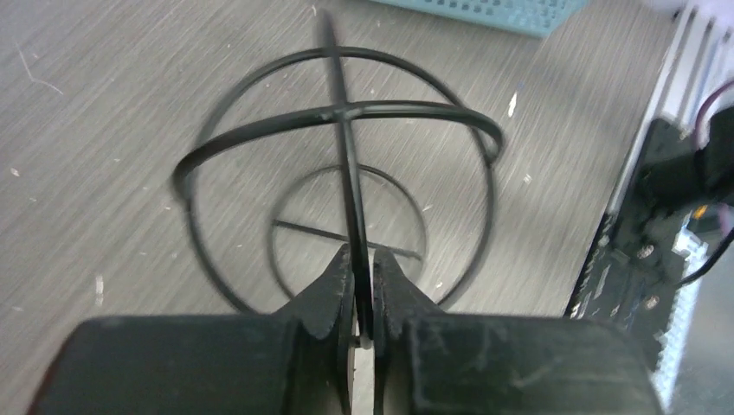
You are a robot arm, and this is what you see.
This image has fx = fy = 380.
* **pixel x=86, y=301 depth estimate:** 11.7 inches
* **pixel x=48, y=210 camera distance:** 12.1 inches
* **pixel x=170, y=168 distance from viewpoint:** 13.3 inches
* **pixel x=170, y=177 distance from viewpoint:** 13.2 inches
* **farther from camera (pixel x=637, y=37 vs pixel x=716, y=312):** Pixel x=637, y=37
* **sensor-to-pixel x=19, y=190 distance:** 12.1 inches
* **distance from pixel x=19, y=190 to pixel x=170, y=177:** 4.5 inches
